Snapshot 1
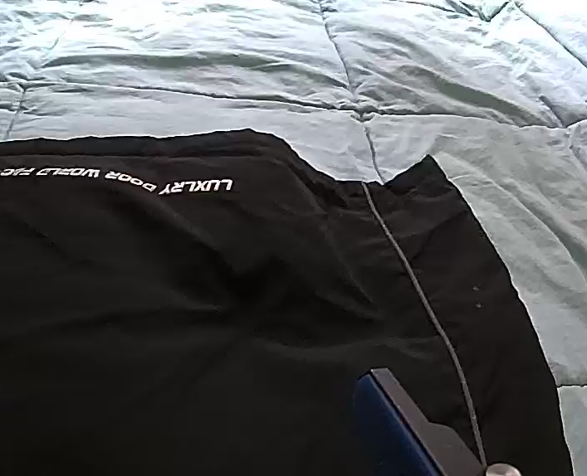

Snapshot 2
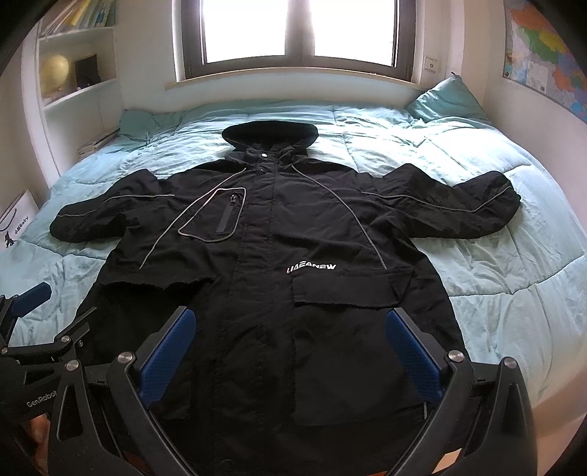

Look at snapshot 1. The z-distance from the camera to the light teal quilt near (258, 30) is 0.617 m.
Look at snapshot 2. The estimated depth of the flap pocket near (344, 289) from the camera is 0.285 m.
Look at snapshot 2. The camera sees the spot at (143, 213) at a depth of 0.400 m.
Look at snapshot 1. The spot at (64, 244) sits 0.257 m from the camera.
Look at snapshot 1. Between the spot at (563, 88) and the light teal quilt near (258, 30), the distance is 0.422 m.
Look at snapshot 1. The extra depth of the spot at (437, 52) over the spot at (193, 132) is 0.177 m.
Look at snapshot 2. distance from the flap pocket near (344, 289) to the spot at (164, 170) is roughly 0.600 m
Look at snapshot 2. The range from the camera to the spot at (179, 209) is 0.423 m.
